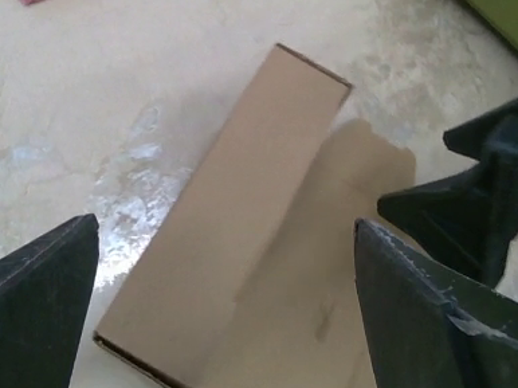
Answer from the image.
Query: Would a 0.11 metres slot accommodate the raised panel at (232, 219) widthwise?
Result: yes
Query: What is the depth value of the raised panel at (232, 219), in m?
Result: 0.251
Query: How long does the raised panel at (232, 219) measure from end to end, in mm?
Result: 176
